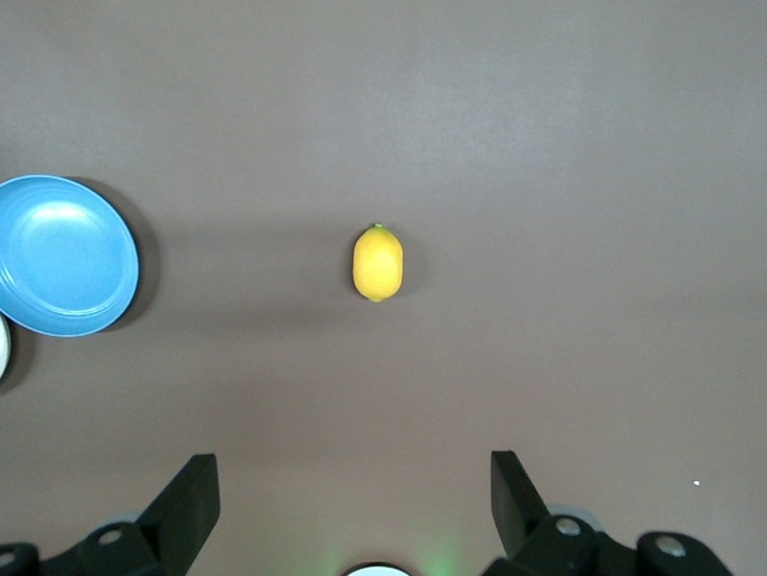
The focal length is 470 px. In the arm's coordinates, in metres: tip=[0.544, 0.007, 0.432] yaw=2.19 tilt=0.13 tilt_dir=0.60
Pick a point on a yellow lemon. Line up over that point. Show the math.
Yellow lemon: pixel (376, 249)
Going straight down, the gripper lands at: (374, 263)
Gap right in the image ≈ 0.003 m
Gap up in the image ≈ 0.016 m
Image right, in the arm's axes = (cos(yaw), sin(yaw)) = (cos(2.19), sin(2.19)) = (-0.580, 0.814)
Image up, in the arm's axes = (-sin(yaw), cos(yaw)) = (-0.814, -0.580)
Move = gap right · image right + gap up · image up = 0.003 · (-0.580, 0.814) + 0.016 · (-0.814, -0.580) = (-0.015, -0.007) m
Target = tip + move = (0.544, 0.007) + (-0.015, -0.007) = (0.529, 0.000) m
Length of the move = √((-0.015)² + (-0.007)²) = 0.017 m
Lined up already (within 0.02 m)? 0.017 < 0.02, so yes
